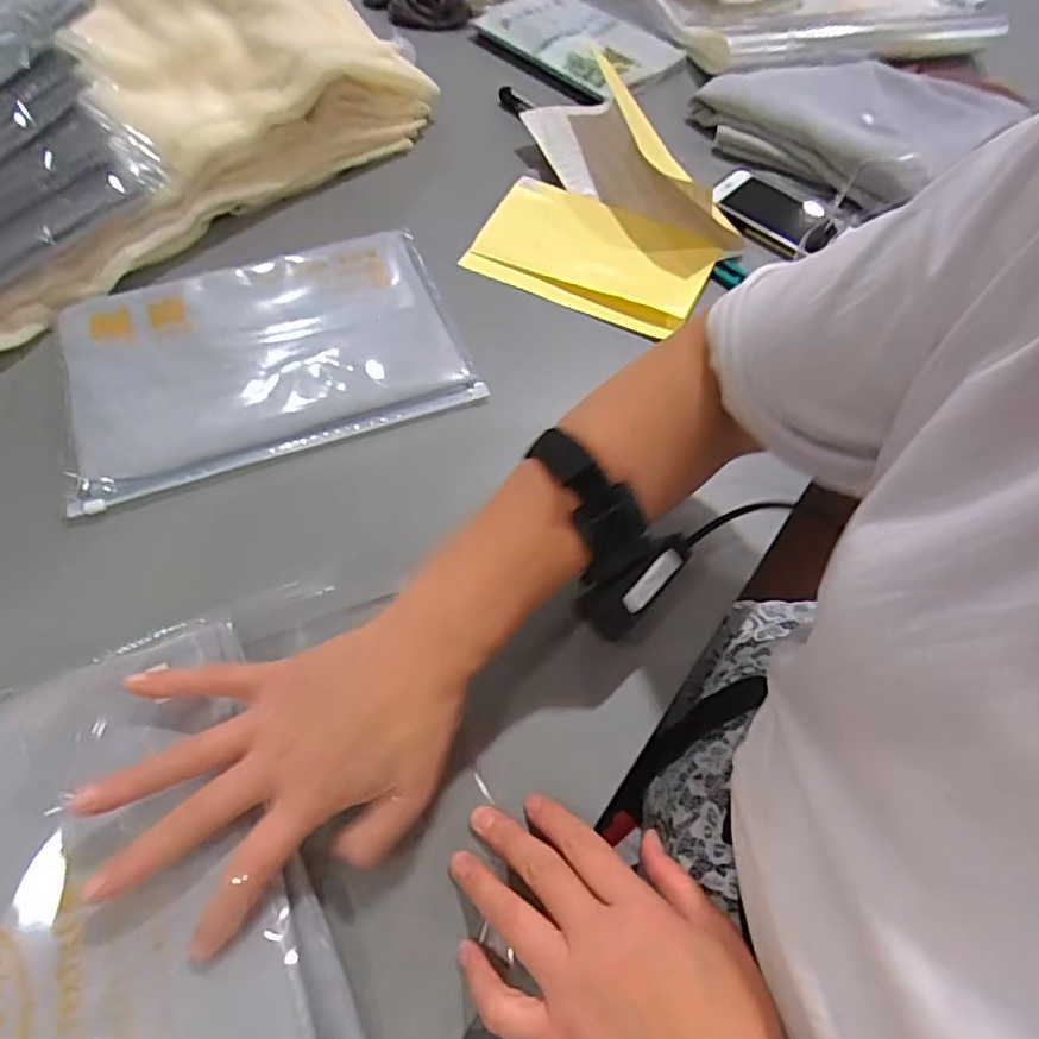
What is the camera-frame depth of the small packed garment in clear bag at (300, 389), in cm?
50.3
